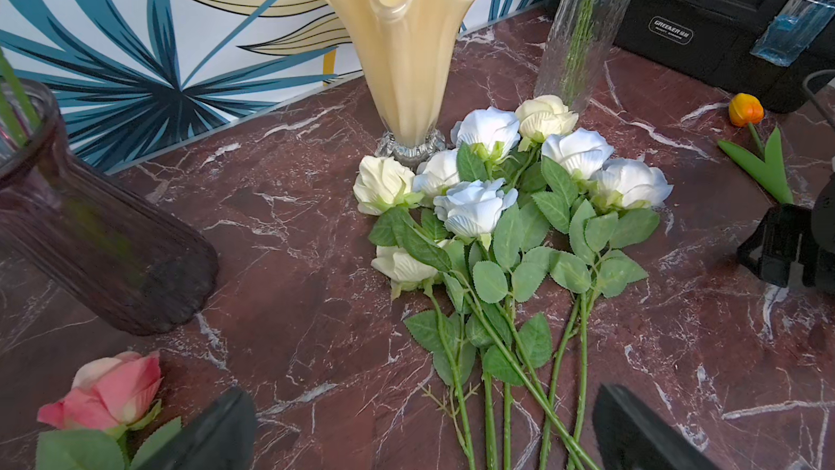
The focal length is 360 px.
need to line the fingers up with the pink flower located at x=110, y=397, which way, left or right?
left

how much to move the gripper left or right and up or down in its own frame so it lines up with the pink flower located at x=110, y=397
left: 248 mm, down: 171 mm

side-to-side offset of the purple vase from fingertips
left: 236 mm

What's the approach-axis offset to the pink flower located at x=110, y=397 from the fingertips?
123 mm

